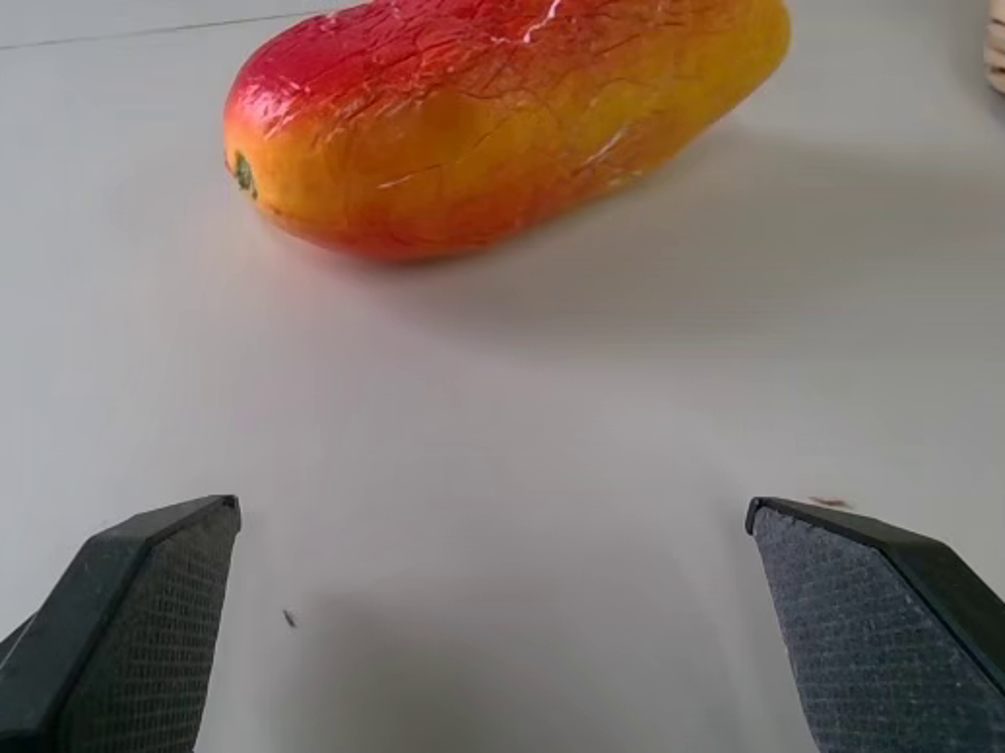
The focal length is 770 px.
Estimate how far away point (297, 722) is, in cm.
9.9
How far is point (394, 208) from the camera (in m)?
0.144
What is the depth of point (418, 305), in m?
0.155
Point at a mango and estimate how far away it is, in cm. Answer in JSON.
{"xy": [503, 117], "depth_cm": 13.8}
